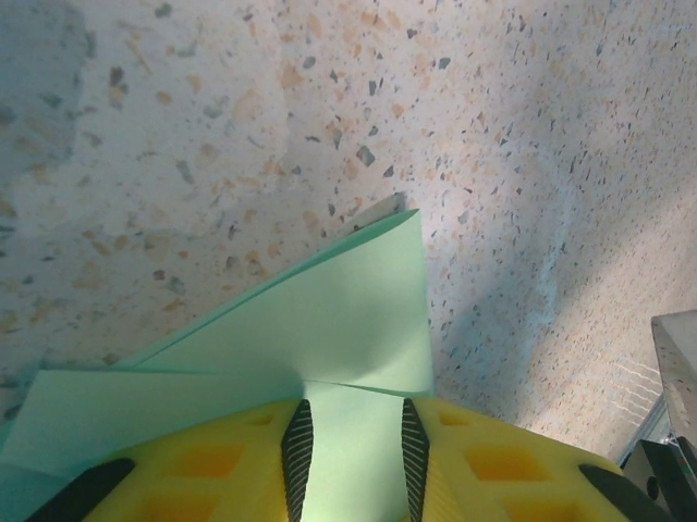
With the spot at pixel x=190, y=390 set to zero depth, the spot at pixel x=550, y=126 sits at 56 mm.
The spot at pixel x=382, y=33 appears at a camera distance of 77 mm.
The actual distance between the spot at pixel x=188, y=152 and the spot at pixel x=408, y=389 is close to 85 mm.
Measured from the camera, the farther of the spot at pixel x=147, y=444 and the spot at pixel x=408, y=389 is the spot at pixel x=408, y=389.
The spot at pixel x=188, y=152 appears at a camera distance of 61 mm.
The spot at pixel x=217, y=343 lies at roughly 73 mm from the camera.
